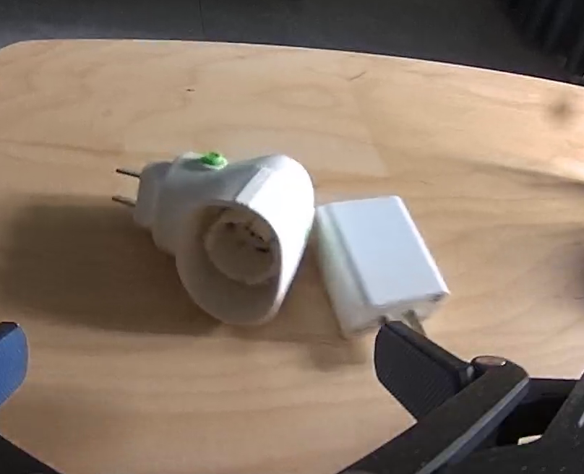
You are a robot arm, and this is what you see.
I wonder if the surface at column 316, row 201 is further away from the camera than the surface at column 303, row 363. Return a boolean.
true
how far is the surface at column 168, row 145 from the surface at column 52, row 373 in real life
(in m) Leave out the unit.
0.128
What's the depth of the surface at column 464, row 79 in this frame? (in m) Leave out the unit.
0.356
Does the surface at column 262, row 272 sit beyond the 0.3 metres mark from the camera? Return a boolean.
false
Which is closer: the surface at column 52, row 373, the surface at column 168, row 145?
surface at column 52, row 373
